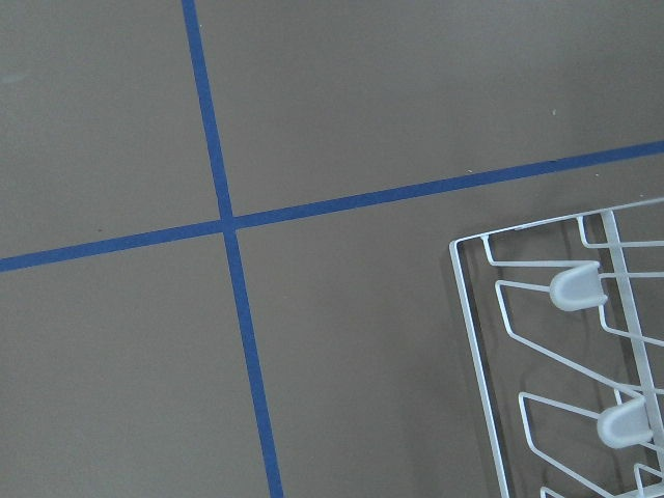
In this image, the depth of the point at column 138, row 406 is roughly 36.9 cm.
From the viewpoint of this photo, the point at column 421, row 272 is 38.5 cm away.
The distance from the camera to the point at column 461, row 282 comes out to 38.3 cm.
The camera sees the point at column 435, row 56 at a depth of 39.4 cm.
